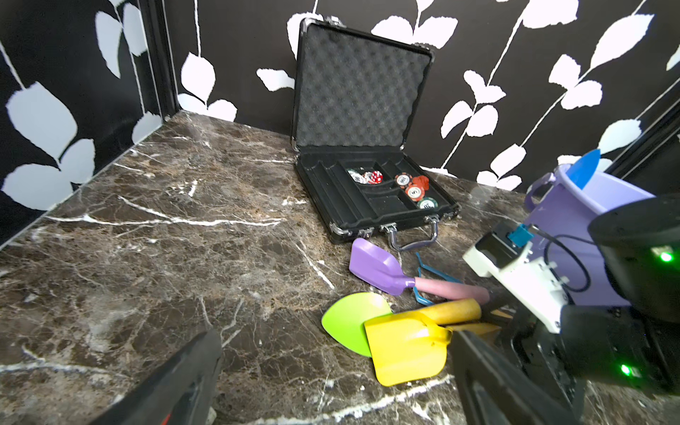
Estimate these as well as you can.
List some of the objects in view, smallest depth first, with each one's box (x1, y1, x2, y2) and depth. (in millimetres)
1. yellow toy shovel: [364, 299, 497, 386], 261 mm
2. green toy shovel: [322, 292, 392, 357], 275 mm
3. purple toy shovel: [349, 238, 490, 304], 348 mm
4. black poker chip case: [291, 18, 459, 251], 481 mm
5. poker chip: [364, 170, 383, 184], 505 mm
6. poker chip: [405, 184, 425, 202], 506 mm
7. poker chip: [395, 173, 413, 189], 531 mm

